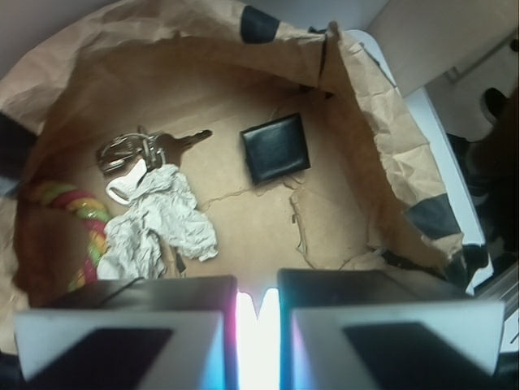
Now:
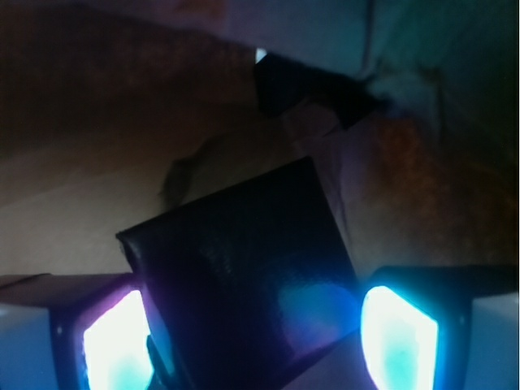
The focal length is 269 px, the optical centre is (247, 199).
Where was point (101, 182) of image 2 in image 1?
[246, 114]
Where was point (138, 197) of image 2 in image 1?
[258, 120]
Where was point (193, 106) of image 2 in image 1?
[276, 87]
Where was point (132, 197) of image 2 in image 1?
[256, 120]
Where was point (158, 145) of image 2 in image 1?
[264, 102]
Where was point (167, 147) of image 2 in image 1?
[267, 103]
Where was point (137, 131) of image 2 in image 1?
[257, 96]
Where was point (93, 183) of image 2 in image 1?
[244, 114]
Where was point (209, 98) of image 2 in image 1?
[282, 84]
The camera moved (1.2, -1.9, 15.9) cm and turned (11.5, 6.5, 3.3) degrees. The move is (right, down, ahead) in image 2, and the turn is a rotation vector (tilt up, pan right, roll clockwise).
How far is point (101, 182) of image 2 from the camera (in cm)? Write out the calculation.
Match in image 1: (246, 114)
Lens distortion: small
Corrected for the turn = (246, 114) rotated by (-11.5, -6.5, -3.3) degrees = (213, 171)
Shift in x = 213 - 101 = 112 px
Pixels from centre = 213 - 247 = -34 px
Depth = (focal length × move right - pixels from centre × move ahead) / shift = (269 × 1.2 - (-34) × 15.9) / 112 = (322.8 - (-540.6)) / 112 = 863.4 / 112 = 7.7 cm
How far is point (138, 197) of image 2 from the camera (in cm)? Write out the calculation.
Match in image 1: (258, 120)
Lens distortion: small
Corrected for the turn = (258, 120) rotated by (-11.5, -6.5, -3.3) degrees = (225, 176)
Shift in x = 225 - 138 = 87 px
Pixels from centre = 225 - 247 = -22 px
Depth = (focal length × move right - pixels from centre × move ahead) / shift = (269 × 1.2 - (-22) × 15.9) / 87 = (322.8 - (-349.8)) / 87 = 672.6 / 87 = 7.7 cm
